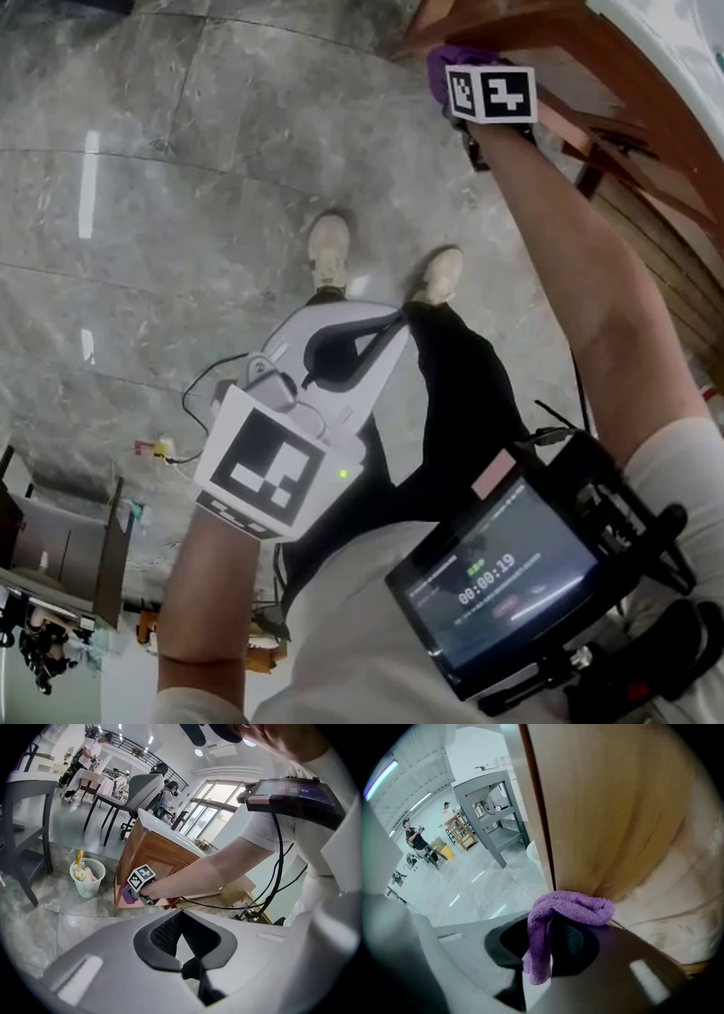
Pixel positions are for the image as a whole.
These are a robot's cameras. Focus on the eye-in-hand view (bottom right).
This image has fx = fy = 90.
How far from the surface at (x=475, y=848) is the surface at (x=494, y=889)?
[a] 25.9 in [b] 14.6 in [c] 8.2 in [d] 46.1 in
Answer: d
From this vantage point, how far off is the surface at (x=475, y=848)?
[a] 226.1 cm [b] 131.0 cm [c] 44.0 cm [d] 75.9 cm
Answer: b
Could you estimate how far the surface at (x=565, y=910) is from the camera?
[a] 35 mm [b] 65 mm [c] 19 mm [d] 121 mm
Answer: b
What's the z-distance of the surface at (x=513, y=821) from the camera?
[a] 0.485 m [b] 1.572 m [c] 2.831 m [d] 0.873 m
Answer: d
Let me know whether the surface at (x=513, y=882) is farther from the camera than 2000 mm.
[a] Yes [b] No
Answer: b
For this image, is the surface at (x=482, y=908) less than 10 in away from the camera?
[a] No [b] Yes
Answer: a
